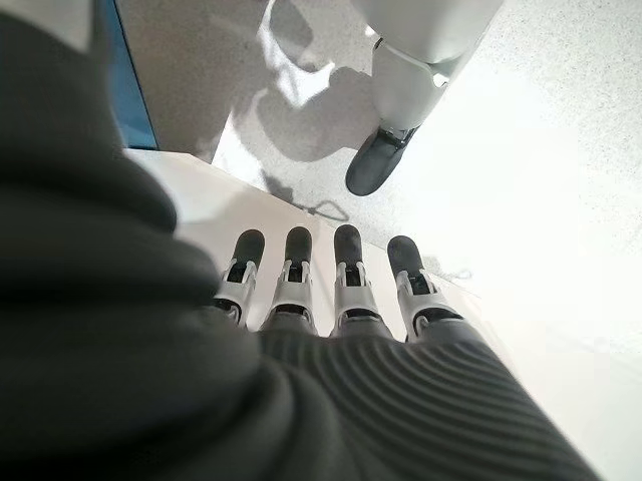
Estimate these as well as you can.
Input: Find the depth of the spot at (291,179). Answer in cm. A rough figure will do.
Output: 59 cm
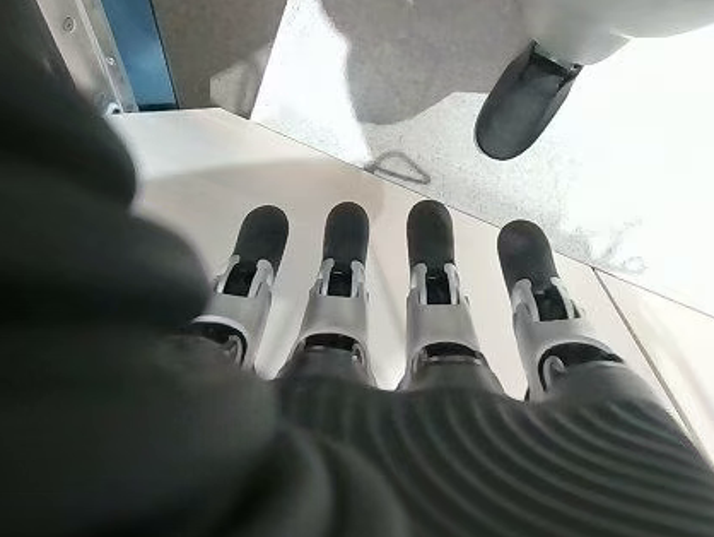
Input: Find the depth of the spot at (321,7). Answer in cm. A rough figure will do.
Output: 56 cm
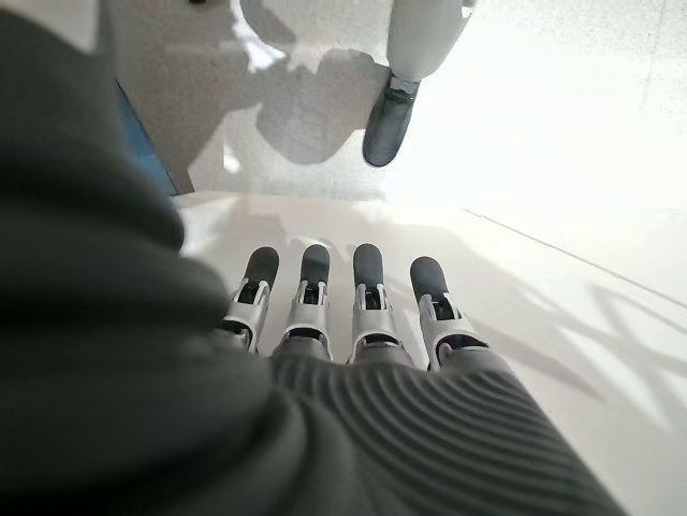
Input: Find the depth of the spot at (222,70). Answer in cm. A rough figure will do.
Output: 57 cm
